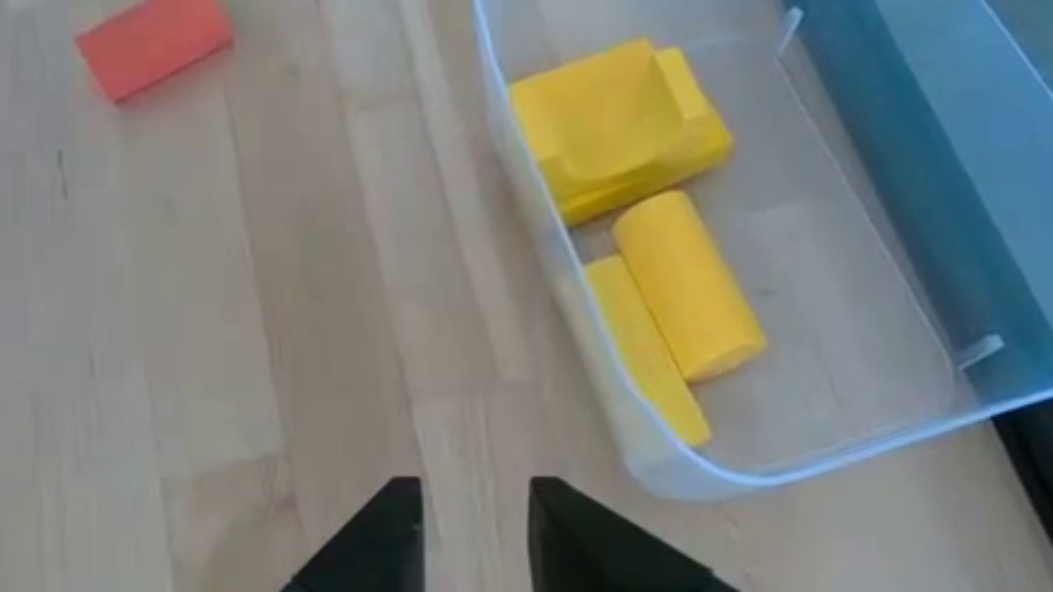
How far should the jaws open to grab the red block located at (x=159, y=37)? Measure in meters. 0.033 m
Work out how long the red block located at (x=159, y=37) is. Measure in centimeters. 6.2 cm
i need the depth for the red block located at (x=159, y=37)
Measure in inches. 13.0 in
